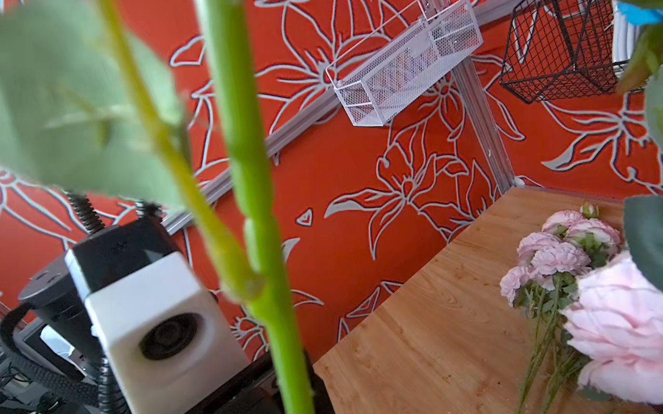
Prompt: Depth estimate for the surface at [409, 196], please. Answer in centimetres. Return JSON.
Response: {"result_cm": 85.9}

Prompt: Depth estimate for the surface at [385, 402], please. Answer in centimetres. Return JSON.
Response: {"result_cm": 58.5}

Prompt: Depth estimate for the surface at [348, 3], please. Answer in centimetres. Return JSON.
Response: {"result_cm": 74.3}

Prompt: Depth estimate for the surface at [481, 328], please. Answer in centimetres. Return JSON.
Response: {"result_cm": 59.9}

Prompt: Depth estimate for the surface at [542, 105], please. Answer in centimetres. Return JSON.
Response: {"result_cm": 72.2}

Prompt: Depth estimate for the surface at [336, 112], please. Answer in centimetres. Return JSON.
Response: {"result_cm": 76.7}

